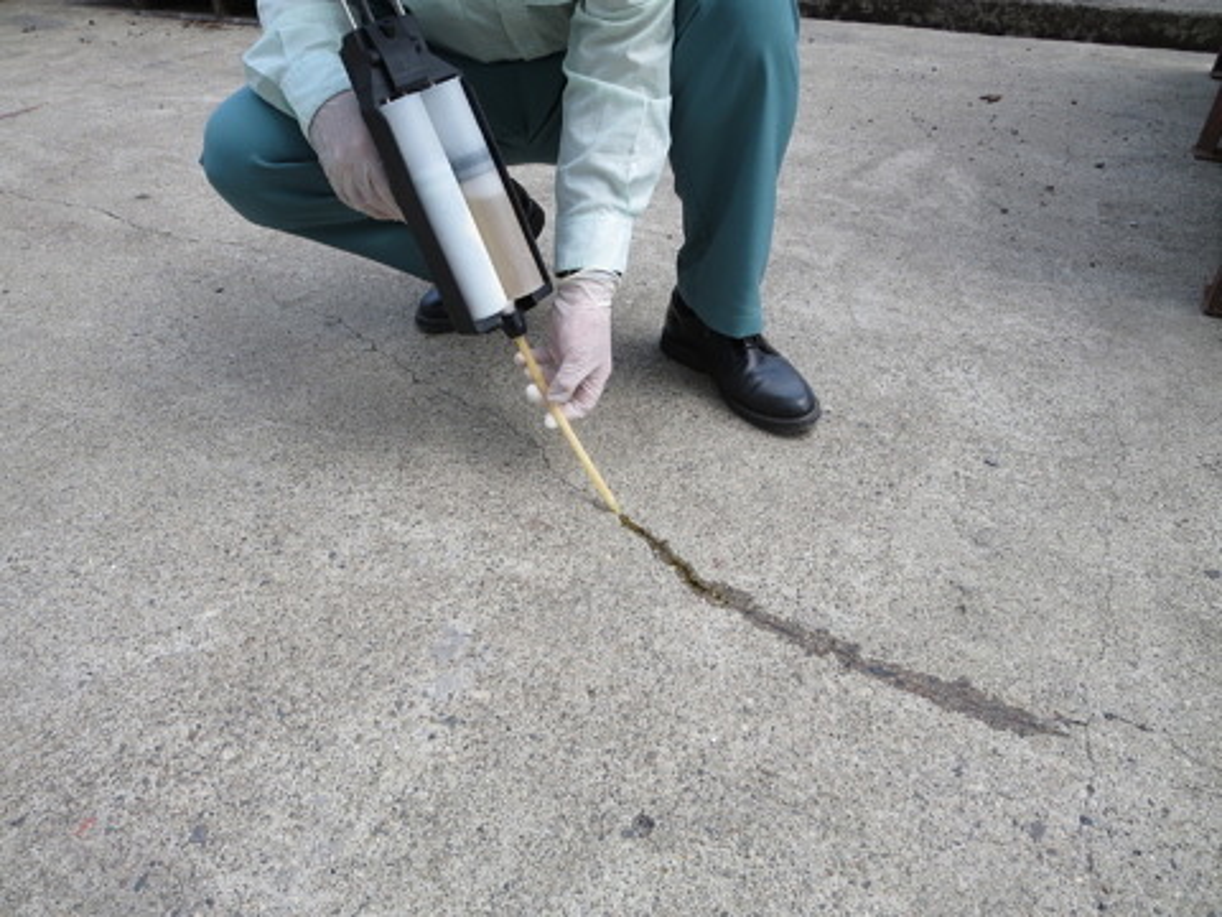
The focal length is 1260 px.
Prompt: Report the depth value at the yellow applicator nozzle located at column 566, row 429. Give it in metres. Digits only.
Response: 1.23

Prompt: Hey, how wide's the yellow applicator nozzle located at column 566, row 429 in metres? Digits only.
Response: 0.01

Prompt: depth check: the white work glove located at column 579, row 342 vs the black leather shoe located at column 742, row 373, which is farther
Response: black leather shoe

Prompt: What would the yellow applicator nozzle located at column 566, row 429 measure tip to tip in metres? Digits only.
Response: 0.20

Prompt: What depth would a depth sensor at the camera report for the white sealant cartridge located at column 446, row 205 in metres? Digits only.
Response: 1.09

